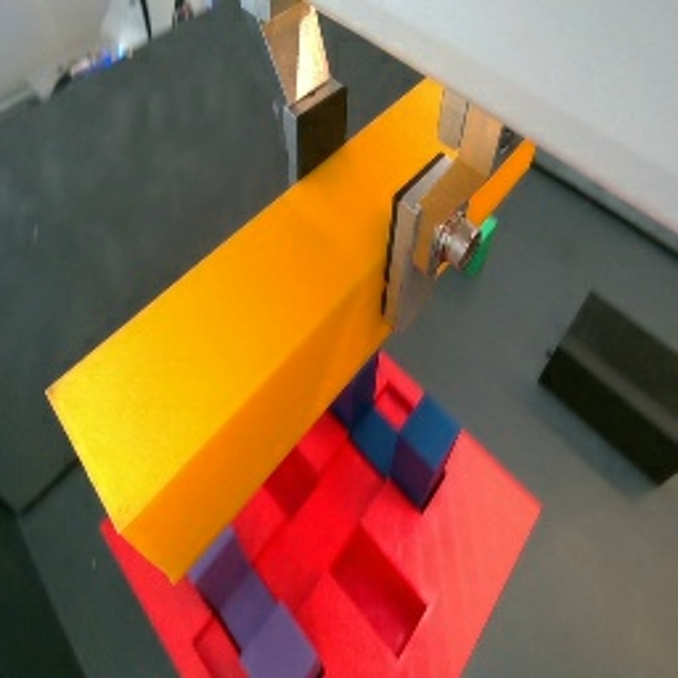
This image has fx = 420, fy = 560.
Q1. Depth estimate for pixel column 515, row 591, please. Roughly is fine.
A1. About 0.33 m

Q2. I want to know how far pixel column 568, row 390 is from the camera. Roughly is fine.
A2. About 0.39 m

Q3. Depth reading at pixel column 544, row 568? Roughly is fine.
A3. About 0.34 m

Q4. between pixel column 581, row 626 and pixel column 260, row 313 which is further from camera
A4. Pixel column 581, row 626

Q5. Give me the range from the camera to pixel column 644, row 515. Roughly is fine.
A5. About 0.35 m

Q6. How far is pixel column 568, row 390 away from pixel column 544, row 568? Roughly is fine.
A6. About 0.13 m

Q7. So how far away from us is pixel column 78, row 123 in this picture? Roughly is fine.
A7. About 0.36 m

